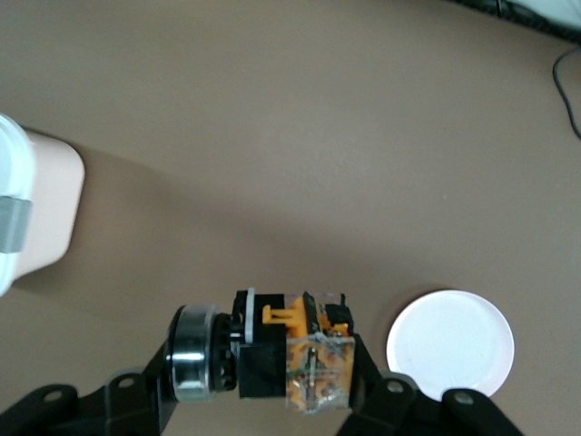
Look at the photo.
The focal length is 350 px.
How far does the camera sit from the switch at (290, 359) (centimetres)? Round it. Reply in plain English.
Measured from the camera, the switch at (290, 359) is 12cm away.
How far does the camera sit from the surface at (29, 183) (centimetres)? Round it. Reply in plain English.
Seen from the camera, the surface at (29, 183) lies at a depth of 41cm.
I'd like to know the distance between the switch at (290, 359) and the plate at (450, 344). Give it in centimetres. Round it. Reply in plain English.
The estimated distance from the plate at (450, 344) to the switch at (290, 359) is 50cm.
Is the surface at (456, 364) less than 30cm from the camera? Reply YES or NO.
NO
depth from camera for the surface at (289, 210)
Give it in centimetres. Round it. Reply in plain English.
Along the camera's viewing axis, the surface at (289, 210) is 53cm out.
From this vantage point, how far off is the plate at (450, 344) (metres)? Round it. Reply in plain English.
The range from the camera to the plate at (450, 344) is 0.53m.
